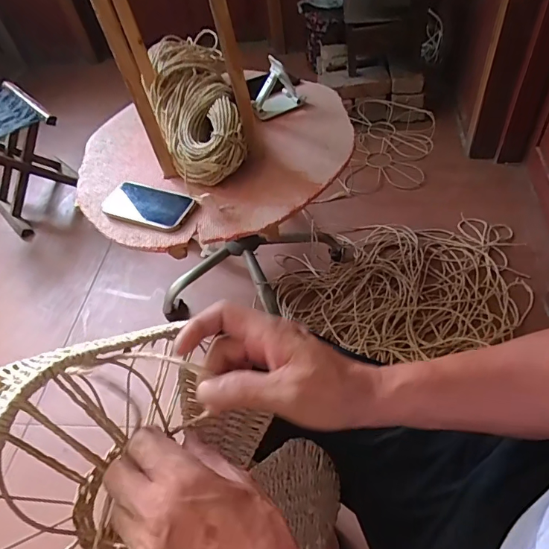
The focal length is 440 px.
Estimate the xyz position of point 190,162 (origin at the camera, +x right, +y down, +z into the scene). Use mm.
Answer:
(-141, -190, 757)

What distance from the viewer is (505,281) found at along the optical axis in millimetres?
1046

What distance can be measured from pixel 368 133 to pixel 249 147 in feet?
2.37

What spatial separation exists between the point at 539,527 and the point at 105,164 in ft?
2.88

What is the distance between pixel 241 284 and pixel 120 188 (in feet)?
1.51

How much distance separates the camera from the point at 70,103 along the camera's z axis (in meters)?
2.05

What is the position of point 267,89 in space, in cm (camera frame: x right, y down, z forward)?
(-1.4, -38.4, 91.1)

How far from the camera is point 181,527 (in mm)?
270

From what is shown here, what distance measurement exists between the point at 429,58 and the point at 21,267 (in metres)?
1.68

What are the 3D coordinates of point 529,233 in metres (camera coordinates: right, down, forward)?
(0.671, -0.109, 1.107)

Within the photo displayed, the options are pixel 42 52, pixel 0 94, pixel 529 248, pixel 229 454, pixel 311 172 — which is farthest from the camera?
pixel 42 52

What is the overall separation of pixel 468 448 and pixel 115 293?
3.277 ft

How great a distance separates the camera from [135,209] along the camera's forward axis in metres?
0.78

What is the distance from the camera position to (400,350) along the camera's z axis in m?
0.95

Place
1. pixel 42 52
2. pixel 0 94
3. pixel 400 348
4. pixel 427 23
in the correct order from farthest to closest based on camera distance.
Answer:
pixel 42 52, pixel 427 23, pixel 0 94, pixel 400 348

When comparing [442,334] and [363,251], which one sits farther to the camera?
[363,251]

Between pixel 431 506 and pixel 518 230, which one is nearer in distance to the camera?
pixel 431 506

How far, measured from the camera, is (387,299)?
3.423ft

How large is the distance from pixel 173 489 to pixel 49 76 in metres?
2.14

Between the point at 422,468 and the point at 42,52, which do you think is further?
the point at 42,52

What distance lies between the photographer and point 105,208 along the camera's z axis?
799mm

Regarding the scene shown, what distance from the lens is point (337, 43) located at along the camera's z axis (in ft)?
5.19

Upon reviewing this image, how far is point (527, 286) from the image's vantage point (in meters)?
1.03
